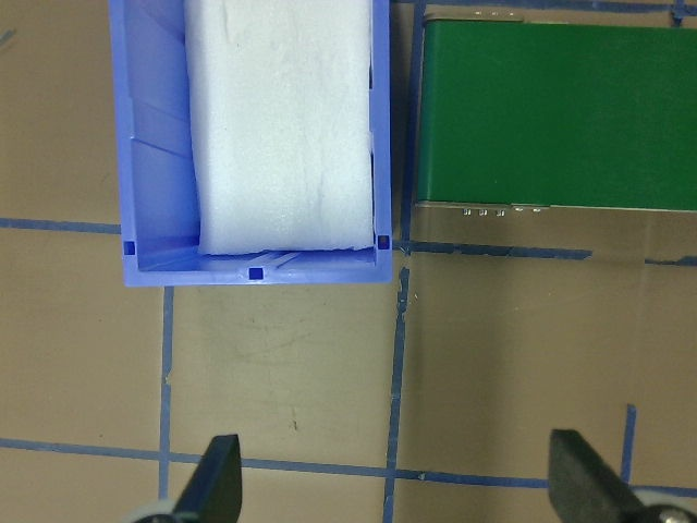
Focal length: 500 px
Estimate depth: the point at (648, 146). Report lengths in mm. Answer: 420
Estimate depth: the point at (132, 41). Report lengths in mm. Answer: 377
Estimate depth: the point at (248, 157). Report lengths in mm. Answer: 473
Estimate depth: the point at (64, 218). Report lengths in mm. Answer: 521
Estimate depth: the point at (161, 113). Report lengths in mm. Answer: 422
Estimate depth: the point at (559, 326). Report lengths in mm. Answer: 509
